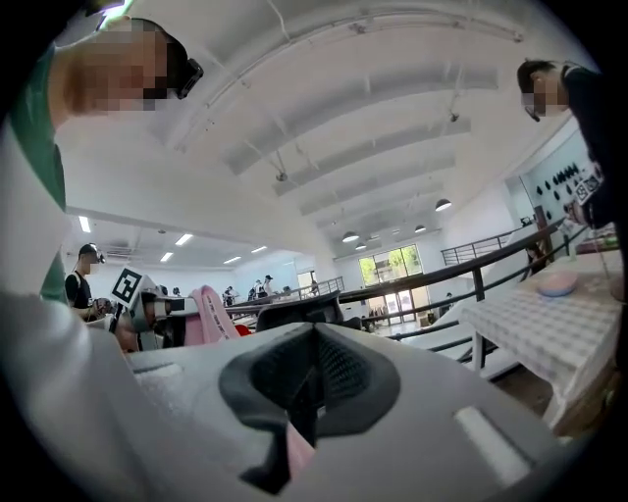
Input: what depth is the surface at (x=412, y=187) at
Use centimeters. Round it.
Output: 495 centimeters.
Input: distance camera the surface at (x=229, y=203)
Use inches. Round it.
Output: 109 inches.
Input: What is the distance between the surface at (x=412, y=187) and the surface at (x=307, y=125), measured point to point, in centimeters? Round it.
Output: 488 centimeters.
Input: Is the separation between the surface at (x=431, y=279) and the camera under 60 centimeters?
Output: No.
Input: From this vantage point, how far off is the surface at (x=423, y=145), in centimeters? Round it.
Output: 302 centimeters.
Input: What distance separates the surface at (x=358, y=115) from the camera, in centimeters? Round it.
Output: 223 centimeters.
